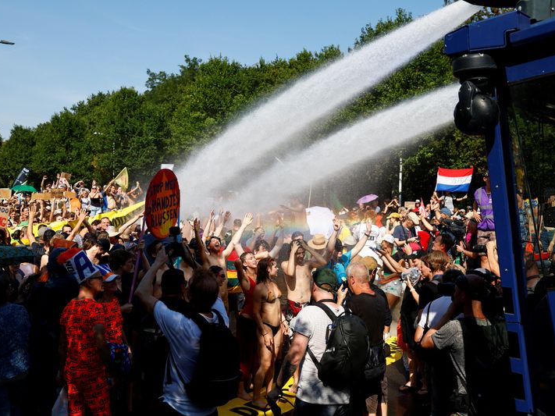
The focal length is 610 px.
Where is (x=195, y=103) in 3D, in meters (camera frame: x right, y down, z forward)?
(-6.78, -8.66, 50.72)

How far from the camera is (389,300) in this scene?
10179 mm

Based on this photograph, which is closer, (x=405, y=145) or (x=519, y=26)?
(x=519, y=26)

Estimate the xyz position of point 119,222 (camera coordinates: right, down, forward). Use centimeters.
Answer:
(-397, 35, 1537)

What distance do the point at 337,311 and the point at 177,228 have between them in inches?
73.3

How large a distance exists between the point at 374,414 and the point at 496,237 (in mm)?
3739

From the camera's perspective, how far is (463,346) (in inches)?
192

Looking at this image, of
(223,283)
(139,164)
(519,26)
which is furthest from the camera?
(139,164)

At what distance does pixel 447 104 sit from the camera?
54.0 feet

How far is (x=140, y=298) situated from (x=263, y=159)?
1237 centimetres

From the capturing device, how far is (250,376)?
8680 millimetres

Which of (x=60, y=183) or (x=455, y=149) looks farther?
(x=455, y=149)

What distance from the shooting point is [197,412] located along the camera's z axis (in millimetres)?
4368

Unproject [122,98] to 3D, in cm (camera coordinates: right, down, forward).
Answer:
(-1697, -1194, 6695)

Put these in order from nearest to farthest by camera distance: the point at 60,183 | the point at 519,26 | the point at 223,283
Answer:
the point at 519,26 < the point at 223,283 < the point at 60,183

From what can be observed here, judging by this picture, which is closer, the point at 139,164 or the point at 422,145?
the point at 422,145

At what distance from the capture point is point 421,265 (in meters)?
7.78

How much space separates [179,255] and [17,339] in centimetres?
169

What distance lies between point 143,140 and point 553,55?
59628 millimetres

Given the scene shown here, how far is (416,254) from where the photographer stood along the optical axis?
1058cm

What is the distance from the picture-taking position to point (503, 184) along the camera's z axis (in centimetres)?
351

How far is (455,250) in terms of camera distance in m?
12.4

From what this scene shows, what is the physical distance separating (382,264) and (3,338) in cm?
919
